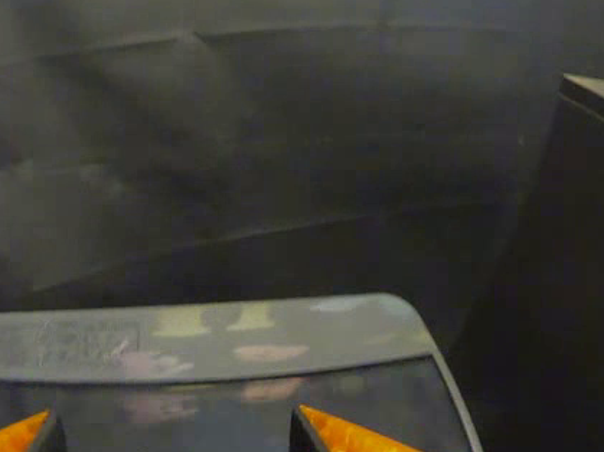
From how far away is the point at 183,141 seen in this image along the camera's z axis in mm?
672

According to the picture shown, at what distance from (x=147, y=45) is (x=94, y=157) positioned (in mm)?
203

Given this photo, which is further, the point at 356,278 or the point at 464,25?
the point at 356,278

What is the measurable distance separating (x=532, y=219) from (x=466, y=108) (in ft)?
1.751

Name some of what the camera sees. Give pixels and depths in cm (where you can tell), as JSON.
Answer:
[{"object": "dark glass window", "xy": [201, 442]}, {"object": "washing machine", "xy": [0, 363], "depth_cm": 29.0}]

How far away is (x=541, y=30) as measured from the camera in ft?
2.484

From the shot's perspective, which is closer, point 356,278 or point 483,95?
point 483,95

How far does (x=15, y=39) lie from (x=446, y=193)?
30.72 inches

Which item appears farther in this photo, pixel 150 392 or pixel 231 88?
pixel 231 88

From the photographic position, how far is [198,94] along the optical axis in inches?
25.48

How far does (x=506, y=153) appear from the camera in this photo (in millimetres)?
878

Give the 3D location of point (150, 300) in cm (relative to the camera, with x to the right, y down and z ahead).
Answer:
(-25.8, 14.9, 77.9)

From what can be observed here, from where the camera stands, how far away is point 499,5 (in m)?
0.711

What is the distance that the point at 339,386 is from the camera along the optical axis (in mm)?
323

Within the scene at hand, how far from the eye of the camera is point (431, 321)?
1.075 meters

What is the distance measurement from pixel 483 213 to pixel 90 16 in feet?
2.715

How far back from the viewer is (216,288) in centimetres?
81.9

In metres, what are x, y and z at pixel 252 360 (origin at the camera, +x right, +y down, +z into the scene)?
(-0.032, 0.112, 0.329)
